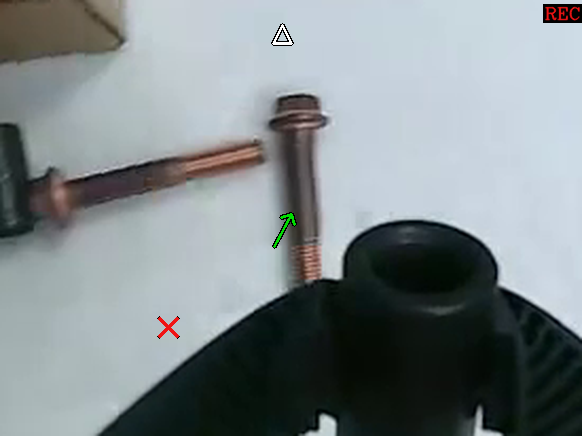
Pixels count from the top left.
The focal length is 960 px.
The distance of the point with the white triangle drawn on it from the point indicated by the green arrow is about 59 mm.
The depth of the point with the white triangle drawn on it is 309 mm.
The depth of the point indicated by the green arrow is 303 mm.
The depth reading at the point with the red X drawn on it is 309 mm.
